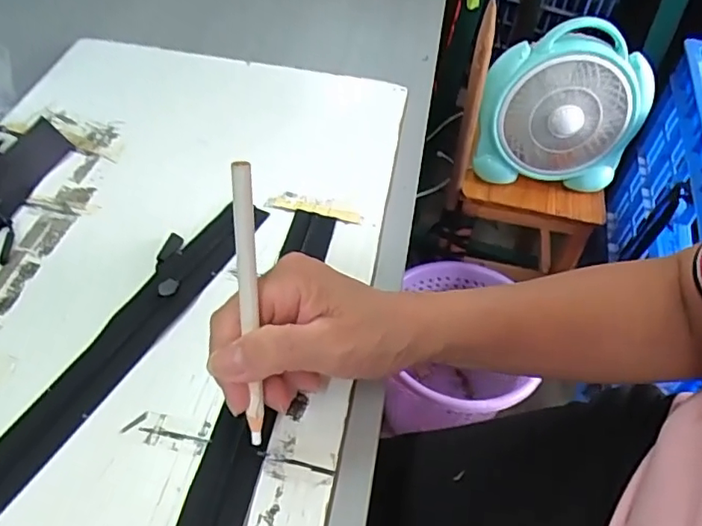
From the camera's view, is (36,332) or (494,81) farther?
(494,81)

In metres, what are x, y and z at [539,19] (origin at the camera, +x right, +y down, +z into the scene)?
(0.535, -0.690, 1.637)

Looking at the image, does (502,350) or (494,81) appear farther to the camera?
(494,81)

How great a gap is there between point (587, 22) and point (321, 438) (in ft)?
2.29

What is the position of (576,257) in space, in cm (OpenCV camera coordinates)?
(35.9, -0.9, 91.8)

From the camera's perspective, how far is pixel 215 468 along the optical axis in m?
0.30

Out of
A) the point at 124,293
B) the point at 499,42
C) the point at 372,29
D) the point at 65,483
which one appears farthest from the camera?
the point at 499,42

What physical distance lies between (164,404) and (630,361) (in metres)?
0.28

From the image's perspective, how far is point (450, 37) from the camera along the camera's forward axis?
1.04 metres

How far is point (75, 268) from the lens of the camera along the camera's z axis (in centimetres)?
37.6

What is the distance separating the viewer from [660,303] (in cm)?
35.9

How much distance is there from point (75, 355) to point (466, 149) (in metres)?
0.66

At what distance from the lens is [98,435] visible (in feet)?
1.00

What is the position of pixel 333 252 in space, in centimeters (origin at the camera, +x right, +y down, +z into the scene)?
(-1.3, -0.7, 42.4)

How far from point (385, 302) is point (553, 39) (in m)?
0.61

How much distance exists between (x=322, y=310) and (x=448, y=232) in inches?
28.01

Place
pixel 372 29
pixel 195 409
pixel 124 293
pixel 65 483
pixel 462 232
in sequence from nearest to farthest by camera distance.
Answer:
pixel 65 483 → pixel 195 409 → pixel 124 293 → pixel 372 29 → pixel 462 232

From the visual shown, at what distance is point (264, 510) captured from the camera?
0.29 metres

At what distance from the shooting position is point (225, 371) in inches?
10.71

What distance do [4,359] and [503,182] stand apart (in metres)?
0.76

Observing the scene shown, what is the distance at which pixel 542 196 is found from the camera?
903 millimetres

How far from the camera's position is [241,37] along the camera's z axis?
0.84 metres
